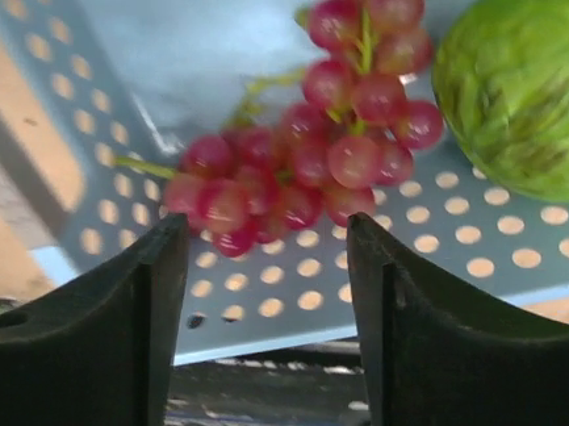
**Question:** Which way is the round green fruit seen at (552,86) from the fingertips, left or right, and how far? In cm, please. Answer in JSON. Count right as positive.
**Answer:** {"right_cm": 7.5}

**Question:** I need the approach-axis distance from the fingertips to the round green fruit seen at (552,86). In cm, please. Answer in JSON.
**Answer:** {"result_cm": 2.0}

